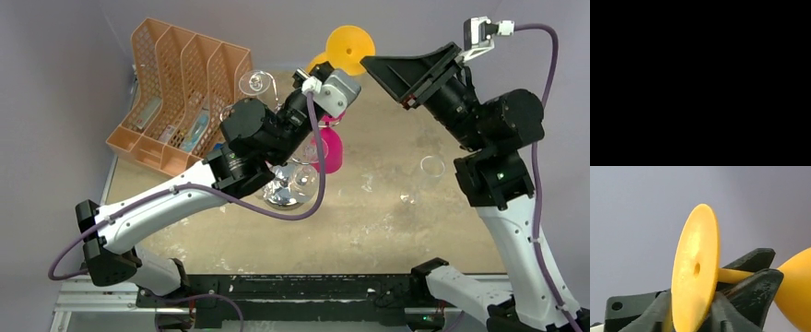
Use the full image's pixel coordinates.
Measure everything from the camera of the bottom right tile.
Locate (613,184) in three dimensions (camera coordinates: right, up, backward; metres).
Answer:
(-0.247, 0.183, -0.822)

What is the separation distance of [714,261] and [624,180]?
2.469ft

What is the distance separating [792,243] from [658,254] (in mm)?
409

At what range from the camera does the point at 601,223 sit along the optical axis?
2.712 ft

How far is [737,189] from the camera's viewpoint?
864 millimetres

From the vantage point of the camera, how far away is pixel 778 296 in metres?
0.189

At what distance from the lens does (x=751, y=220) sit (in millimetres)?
875

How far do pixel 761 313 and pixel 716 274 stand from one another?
66 millimetres

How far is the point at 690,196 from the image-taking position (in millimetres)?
850

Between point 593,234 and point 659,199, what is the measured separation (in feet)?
0.705

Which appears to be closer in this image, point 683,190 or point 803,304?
point 803,304

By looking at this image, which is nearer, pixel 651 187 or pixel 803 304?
pixel 803 304

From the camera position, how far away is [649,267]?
85.2 cm

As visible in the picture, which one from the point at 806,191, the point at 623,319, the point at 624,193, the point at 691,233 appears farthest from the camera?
the point at 806,191

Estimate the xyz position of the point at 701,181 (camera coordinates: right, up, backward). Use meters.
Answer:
(0.003, 0.195, -0.850)

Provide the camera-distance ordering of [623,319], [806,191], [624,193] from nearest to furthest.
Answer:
[623,319] < [624,193] < [806,191]

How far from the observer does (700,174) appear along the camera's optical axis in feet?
2.785

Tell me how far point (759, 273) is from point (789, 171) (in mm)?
787

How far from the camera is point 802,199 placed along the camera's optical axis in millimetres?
891

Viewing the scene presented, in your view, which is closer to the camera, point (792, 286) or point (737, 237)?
point (792, 286)

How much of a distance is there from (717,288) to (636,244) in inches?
27.27

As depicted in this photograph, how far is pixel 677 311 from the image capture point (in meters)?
0.169

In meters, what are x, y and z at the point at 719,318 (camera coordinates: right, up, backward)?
(0.007, -0.026, -0.104)
